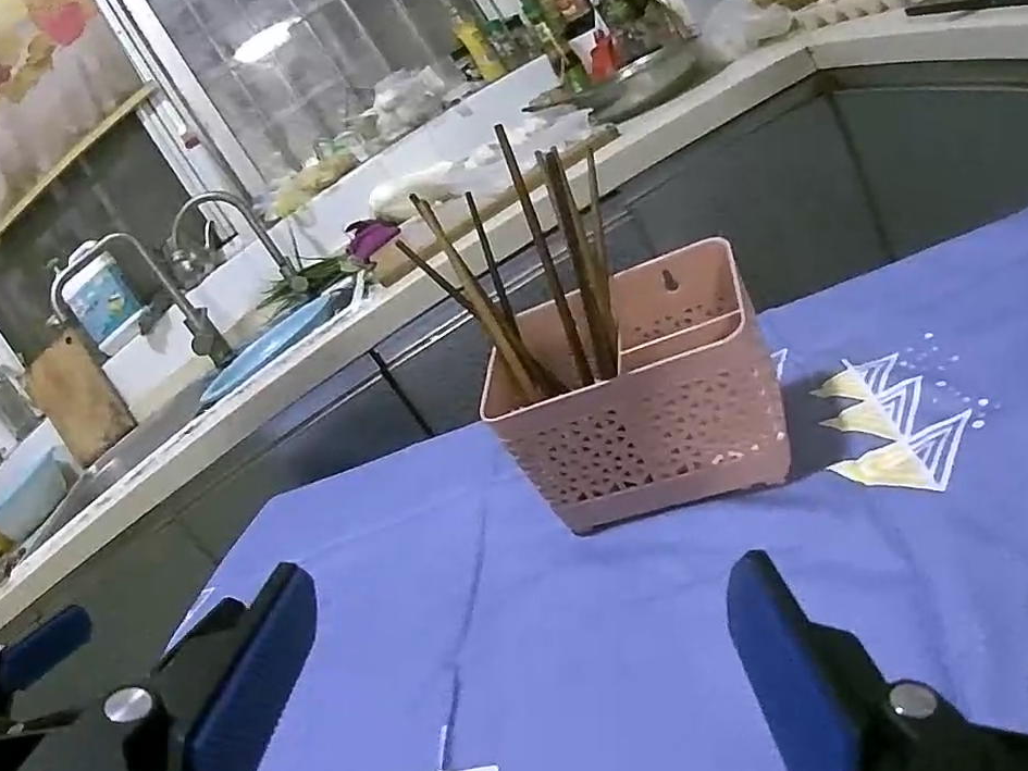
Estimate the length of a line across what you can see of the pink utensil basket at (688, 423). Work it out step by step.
Real size ~ 15.9 cm
Edges: (505, 449), (768, 351)
Size in pixels = sqrt((768 - 505)**2 + (449 - 351)**2) = 281 px
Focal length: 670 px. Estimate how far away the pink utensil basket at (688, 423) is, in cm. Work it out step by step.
Distance = focal length * real size / size in pixels = 670 * 15.9 / 281 = 37.9 cm
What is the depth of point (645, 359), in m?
0.387
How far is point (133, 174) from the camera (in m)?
1.199
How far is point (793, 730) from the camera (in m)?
0.086
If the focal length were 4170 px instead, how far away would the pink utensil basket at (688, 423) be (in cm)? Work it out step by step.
Distance = focal length * real size / size in pixels = 4170 * 15.9 / 281 = 236.0 cm
